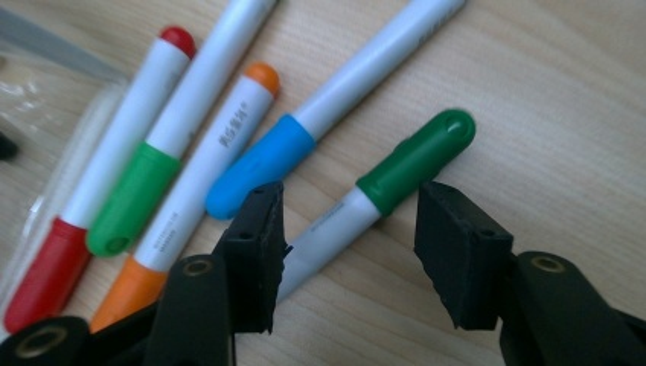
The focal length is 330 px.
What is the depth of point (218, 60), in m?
0.132
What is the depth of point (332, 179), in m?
0.132
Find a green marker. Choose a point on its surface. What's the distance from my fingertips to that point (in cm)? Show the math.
Where the fingertips would meet: pixel (348, 202), depth ≈ 11.2 cm
Green marker: pixel (424, 153), depth ≈ 11.5 cm
Ahead = object depth - fingertip depth = 11.5 - 11.2 = 0.3 cm
Right of the fingertips ≈ 2.7 cm
Down from the fingertips ≈ -1.7 cm
Distance = sqrt(ahead^2 + right^2 + down^2) = sqrt(0.3^2 + 2.7^2 + (-1.7)^2) = 3.2 cm
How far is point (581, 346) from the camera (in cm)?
4.8
